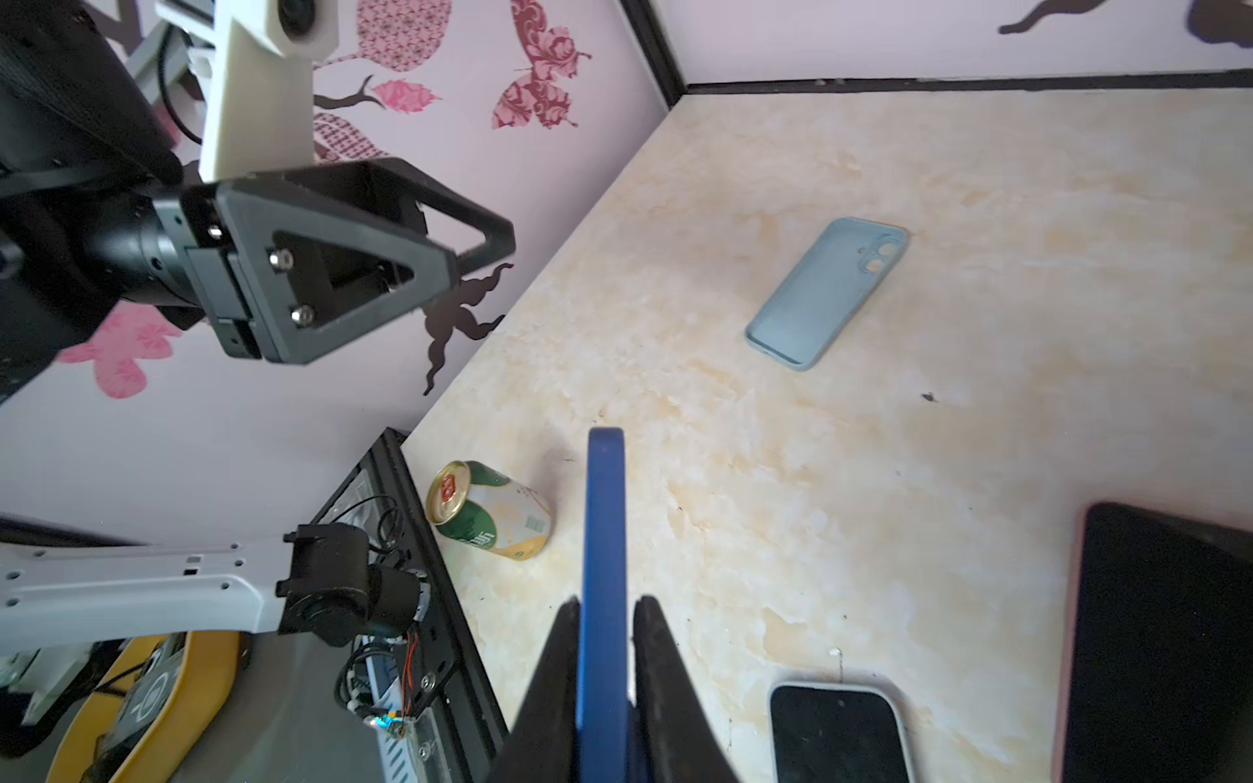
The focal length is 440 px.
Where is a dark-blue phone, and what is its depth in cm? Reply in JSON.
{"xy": [605, 516], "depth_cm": 8.0}
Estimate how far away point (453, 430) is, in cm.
62.5
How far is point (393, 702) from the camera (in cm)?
44.6
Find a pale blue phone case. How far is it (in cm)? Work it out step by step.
Pixel: (824, 291)
Opposite edges: (772, 356), (878, 223)
Size in the image = sqrt((878 - 772)^2 + (356 - 223)^2) = 170 px
Physical size: about 15.4 cm
Depth = focal length * physical size / size in the image = 440 * 15.4 / 170 = 39.9 cm
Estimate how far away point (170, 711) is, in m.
0.545
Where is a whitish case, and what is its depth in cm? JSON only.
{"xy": [840, 733], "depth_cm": 25.6}
